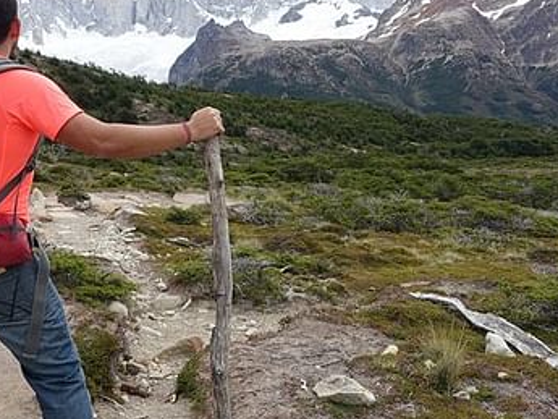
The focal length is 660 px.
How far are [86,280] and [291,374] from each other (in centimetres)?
379

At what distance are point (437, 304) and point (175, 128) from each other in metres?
7.39

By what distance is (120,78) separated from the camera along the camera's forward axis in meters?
74.5

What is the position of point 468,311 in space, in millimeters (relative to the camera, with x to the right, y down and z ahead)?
(2609, 1416, 9369)

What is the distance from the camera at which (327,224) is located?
1862 cm

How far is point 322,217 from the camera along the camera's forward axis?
20.2 metres

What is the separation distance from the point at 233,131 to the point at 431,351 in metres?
54.1

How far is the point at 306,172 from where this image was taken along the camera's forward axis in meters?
36.4

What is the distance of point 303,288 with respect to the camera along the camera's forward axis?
10689 millimetres

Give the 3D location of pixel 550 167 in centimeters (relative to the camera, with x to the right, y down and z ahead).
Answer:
(2202, -341, 5564)

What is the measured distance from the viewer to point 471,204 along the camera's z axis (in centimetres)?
2337

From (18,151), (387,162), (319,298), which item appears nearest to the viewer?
(18,151)

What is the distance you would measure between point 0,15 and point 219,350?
213 centimetres

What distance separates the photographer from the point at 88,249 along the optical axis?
12707mm

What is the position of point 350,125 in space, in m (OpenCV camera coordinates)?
(8.02, -9.60, 76.29)

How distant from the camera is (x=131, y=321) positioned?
8684mm

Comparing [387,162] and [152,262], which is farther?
[387,162]

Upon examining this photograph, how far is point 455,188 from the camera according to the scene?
99.1ft

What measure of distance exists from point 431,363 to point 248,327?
286cm

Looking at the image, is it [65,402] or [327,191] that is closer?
[65,402]

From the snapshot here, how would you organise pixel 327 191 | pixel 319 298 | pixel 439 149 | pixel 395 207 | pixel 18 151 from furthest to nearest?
pixel 439 149 > pixel 327 191 > pixel 395 207 > pixel 319 298 > pixel 18 151

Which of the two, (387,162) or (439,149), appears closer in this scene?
(387,162)

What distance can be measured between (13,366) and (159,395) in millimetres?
1508
